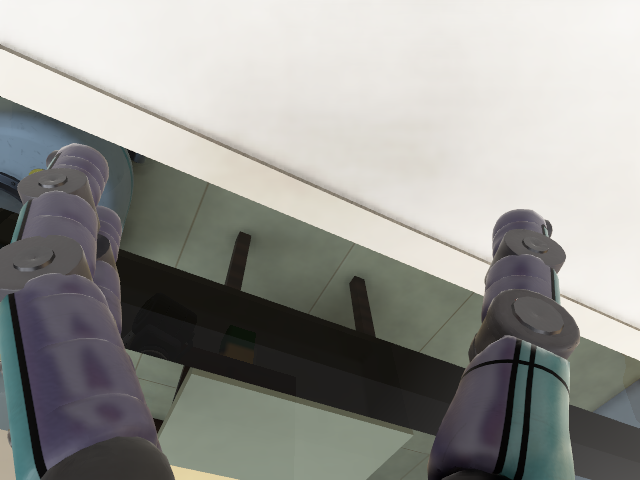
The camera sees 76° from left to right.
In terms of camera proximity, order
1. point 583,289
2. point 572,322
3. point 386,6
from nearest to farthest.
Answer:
point 572,322 → point 386,6 → point 583,289

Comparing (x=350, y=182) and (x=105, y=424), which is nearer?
(x=105, y=424)

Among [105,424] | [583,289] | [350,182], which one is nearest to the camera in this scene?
[105,424]

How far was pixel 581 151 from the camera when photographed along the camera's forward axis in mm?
150

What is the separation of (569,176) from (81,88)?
0.175 meters

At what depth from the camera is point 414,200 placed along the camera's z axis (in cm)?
15.9

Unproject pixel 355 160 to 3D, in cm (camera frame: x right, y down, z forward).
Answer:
(1.3, -2.9, 14.9)

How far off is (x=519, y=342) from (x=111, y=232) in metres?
0.083

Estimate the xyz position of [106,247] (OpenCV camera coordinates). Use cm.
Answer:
(-4.3, 0.2, 8.2)

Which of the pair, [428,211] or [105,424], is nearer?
[105,424]

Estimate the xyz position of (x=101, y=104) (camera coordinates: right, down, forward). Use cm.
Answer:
(-7.1, -4.4, 13.2)

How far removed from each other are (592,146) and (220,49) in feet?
0.444

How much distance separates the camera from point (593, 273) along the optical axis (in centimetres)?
18.3

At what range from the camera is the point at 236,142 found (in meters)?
0.144

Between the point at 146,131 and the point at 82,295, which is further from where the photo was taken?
the point at 146,131

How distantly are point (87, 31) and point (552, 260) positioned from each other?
0.462 ft

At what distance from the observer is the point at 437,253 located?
0.557 ft

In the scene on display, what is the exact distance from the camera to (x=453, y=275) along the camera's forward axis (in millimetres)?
177

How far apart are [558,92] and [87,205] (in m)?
0.146

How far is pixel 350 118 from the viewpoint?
0.461ft

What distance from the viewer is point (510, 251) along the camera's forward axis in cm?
8.1

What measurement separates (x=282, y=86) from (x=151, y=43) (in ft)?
0.137

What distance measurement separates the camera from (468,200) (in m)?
0.160
